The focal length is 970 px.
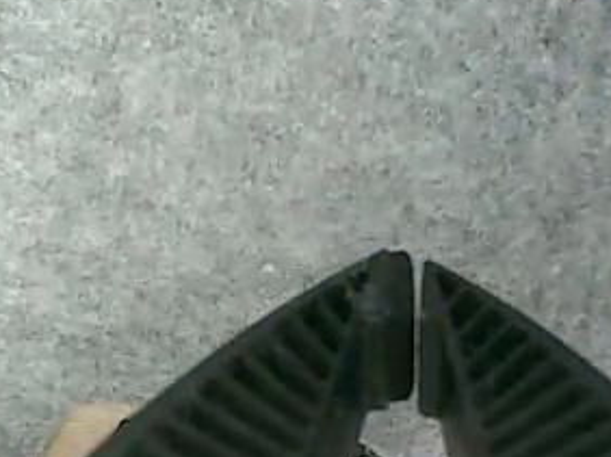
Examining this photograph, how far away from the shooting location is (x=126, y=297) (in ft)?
0.847

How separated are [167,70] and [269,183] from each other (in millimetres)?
35

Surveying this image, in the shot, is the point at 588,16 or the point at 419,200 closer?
the point at 588,16

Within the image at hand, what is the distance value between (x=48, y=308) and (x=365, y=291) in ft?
0.513

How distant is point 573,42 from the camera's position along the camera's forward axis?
0.696 ft

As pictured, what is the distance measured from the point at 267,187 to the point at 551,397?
0.144 metres

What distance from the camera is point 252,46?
0.224 m

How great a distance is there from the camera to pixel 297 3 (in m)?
0.218

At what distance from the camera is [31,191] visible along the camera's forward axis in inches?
9.82

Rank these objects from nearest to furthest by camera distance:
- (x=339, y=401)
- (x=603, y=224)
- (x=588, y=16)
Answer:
(x=339, y=401) → (x=588, y=16) → (x=603, y=224)

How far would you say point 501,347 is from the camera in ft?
0.368

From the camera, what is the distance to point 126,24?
227 millimetres

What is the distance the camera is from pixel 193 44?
8.91 inches

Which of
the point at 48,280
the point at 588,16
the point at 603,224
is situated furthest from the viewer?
the point at 48,280

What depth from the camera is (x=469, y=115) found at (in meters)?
0.224

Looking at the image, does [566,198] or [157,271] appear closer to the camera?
[566,198]

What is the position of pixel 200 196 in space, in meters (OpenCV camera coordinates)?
(-0.025, -0.008, 0.243)

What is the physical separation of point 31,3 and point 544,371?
0.163 meters

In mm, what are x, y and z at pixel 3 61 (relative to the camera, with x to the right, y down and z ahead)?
(-68, -38, 235)

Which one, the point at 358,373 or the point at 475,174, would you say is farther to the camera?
the point at 475,174

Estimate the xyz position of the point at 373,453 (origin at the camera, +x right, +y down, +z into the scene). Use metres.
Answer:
(0.018, 0.059, 0.264)
